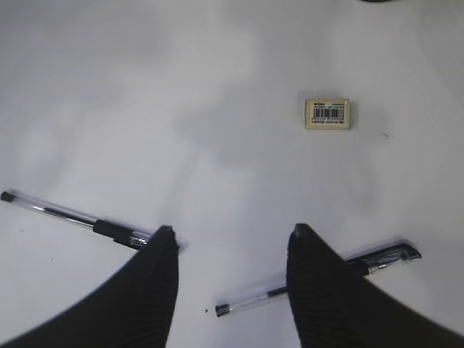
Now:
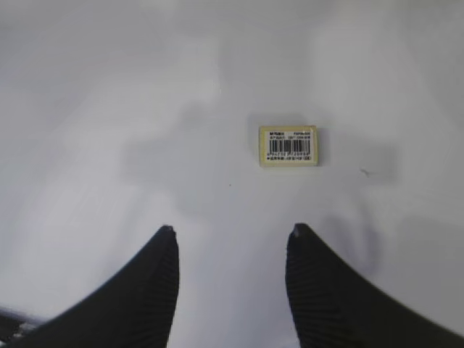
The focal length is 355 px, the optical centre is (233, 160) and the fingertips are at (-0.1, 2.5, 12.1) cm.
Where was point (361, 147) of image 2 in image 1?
[383, 116]
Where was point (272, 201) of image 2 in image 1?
[313, 155]
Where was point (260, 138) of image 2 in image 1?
[306, 107]
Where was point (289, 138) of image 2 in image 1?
[328, 108]
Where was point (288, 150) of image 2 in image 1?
[328, 116]
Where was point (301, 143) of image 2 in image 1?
[337, 111]
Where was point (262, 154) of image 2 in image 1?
[307, 118]
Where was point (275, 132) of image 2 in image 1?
[318, 103]
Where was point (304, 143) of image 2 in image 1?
[340, 111]
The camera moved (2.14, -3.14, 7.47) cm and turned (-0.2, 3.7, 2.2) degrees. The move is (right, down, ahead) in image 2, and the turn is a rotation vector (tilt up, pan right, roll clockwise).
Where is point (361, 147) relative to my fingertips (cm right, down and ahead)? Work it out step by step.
Same point in image 1: (383, 116)
Lens distortion: small
Corrected for the turn = (383, 116) rotated by (0.2, -3.7, -2.2) degrees = (355, 111)
Disparity in y = 111 - 147 = -36 px
Pixels from centre = 111 - 160 = -49 px
Depth = (focal length * move down - pixels from centre * move ahead) / disparity = (355 * (-3.14) - (-49) * 7.47) / (-36) = (-1114.7 - (-366.03)) / (-36) = -748.67 / (-36) = 20.8 cm
Right of the camera = (x - centre x) * depth / focal length = (361 - 233) * 20.8 / 355 = 7.5 cm
Down from the camera = (y - centre y) * depth / focal length = (147 - 160) * 20.8 / 355 = -0.8 cm
From the fingertips = (right, down, depth) - fingertips = (7.5, -0.8, 20.8) - (-0.1, 2.5, 12.1) = (7.6, -3.3, 8.7) cm
Is that point where the fingertips would close? no
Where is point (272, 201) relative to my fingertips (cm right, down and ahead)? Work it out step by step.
Same point in image 1: (313, 155)
Lens distortion: small
Corrected for the turn = (313, 155) rotated by (0.2, -3.7, -2.2) degrees = (289, 151)
Disparity in y = 151 - 201 = -50 px
Pixels from centre = 151 - 160 = -9 px
Depth = (focal length * move down - pixels from centre * move ahead) / disparity = (355 * (-3.14) - (-9) * 7.47) / (-50) = (-1114.7 - (-67.23)) / (-50) = -1047.47 / (-50) = 20.9 cm
Right of the camera = (x - centre x) * depth / focal length = (272 - 233) * 20.9 / 355 = 2.3 cm
Down from the camera = (y - centre y) * depth / focal length = (201 - 160) * 20.9 / 355 = 2.4 cm
From the fingertips = (right, down, depth) - fingertips = (2.3, 2.4, 20.9) - (-0.1, 2.5, 12.1) = (2.4, -0.1, 8.8) cm
Is that point where the fingertips would close? no
